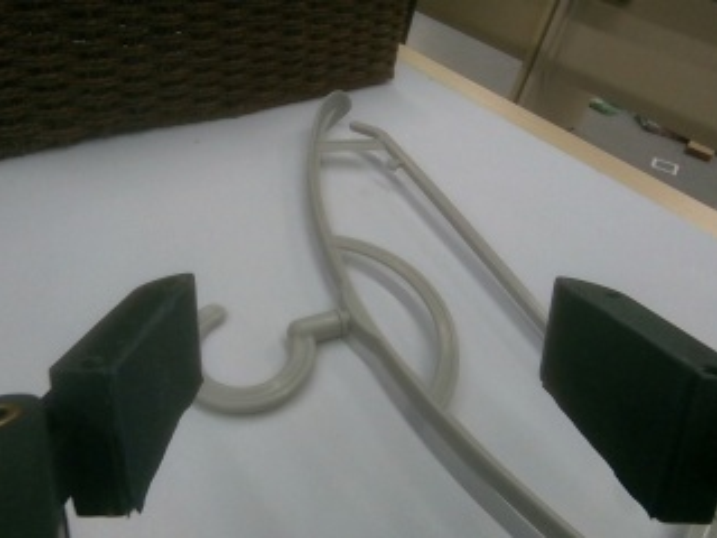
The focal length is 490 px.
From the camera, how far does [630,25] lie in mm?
1385

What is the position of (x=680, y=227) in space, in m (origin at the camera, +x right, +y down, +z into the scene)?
(0.239, -0.031, 0.377)

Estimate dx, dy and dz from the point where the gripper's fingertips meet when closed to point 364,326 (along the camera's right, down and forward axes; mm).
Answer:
(1, 21, 122)

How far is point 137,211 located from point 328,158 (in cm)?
14.5

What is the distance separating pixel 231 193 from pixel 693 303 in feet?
0.964

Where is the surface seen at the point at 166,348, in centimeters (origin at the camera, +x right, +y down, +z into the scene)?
(-3.3, 1.4, 8.1)

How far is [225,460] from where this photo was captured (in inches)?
7.23

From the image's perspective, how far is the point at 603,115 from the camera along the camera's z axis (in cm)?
227.4

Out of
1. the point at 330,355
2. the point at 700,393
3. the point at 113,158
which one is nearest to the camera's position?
the point at 700,393

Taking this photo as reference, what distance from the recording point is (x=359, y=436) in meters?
0.202

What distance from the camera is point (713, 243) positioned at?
14.50 inches

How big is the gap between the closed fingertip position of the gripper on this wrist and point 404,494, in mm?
110

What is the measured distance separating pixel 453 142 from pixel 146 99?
0.245 metres

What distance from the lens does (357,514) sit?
0.586ft

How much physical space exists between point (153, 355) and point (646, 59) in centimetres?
166.1

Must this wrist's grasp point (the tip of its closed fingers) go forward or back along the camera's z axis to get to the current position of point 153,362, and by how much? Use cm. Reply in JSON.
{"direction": "back", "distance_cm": 3.7}

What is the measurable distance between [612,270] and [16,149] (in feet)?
1.272

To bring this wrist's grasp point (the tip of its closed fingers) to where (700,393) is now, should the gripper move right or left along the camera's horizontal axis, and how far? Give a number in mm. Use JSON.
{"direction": "right", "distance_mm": 45}

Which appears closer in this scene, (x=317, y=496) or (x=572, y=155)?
(x=317, y=496)

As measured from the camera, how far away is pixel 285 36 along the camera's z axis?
37.9cm

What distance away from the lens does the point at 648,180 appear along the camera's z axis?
18.48 inches

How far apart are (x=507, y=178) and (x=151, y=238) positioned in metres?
0.267

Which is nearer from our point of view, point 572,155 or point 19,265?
point 19,265

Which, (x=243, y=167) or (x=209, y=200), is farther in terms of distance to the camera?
(x=243, y=167)

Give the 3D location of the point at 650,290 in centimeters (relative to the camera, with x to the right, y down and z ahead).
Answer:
(18.0, 1.3, 31.2)

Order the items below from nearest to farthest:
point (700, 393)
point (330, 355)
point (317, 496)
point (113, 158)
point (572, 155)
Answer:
point (700, 393)
point (317, 496)
point (330, 355)
point (113, 158)
point (572, 155)

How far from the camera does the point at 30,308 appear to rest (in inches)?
8.57
